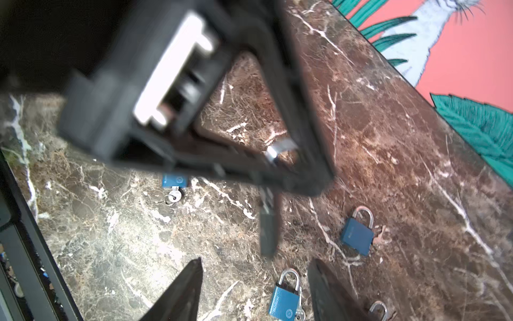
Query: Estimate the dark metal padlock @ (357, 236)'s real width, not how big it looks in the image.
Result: It's about 47 mm across.
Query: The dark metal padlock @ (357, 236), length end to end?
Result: Around 71 mm, longest side.
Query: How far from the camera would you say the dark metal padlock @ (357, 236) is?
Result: Estimated at 288 mm.
